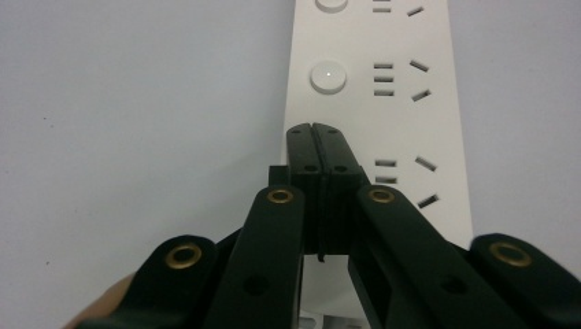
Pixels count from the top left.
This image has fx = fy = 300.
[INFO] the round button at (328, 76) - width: 1.5cm
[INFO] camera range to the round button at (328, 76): 12.4cm
